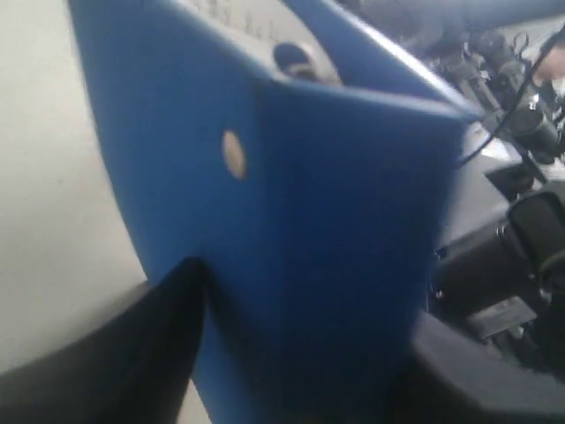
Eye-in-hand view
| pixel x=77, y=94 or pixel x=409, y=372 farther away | pixel x=77, y=94 |
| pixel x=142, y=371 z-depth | 7.3 centimetres |
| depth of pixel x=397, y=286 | 7.3 centimetres |
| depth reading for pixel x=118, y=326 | 7.8 centimetres |
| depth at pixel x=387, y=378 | 8.3 centimetres |
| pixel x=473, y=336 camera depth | 46.2 centimetres |
